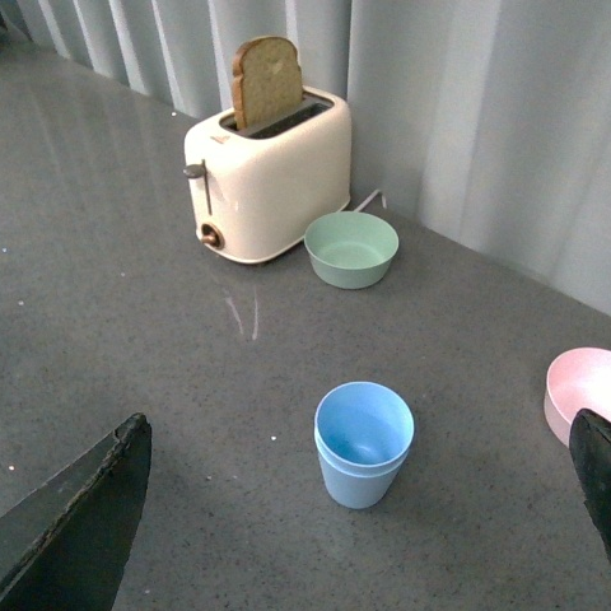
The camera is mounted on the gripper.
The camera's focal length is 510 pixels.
- How far in the gripper's pointing direction does the blue cup lie beyond the fingertips?
- 25.6 cm.
- Tell me whether the blue cup sits left of the fingers.
- No.
